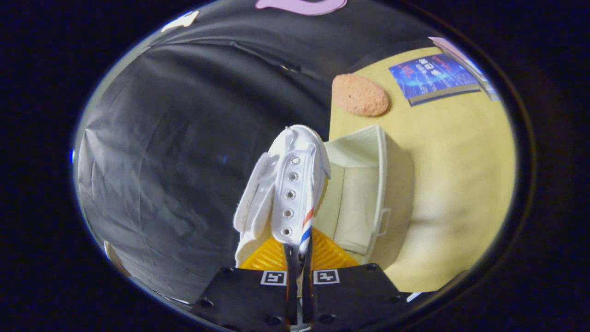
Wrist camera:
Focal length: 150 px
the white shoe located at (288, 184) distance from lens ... 119 mm.
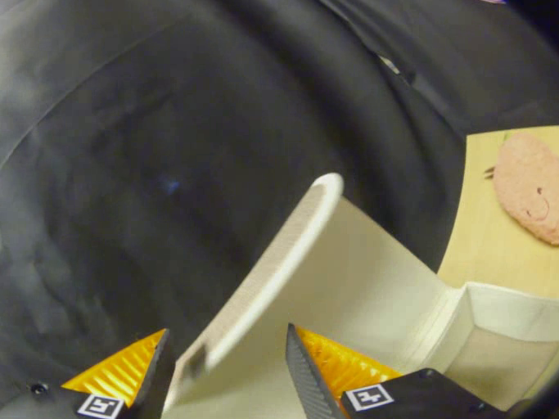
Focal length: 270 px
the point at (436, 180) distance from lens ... 591 mm.
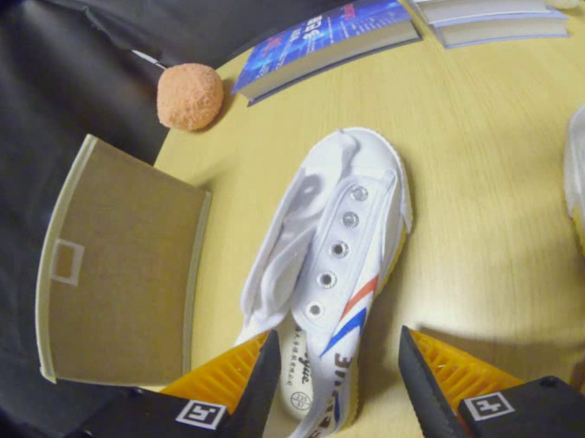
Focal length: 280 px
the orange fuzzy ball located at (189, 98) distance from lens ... 388 mm.
